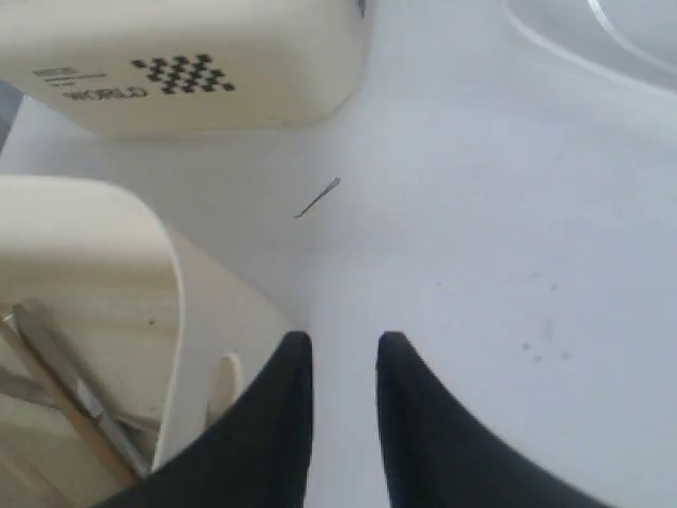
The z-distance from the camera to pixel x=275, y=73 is 0.282 metres.
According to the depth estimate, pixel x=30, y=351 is 0.319 metres from the camera.
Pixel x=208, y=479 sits 0.064 metres from the camera.
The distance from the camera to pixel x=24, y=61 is 0.286 metres.
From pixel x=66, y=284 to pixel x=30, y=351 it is 0.045 metres.
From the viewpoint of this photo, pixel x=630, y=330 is 0.257 metres away.
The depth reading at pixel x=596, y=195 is 0.283 metres.
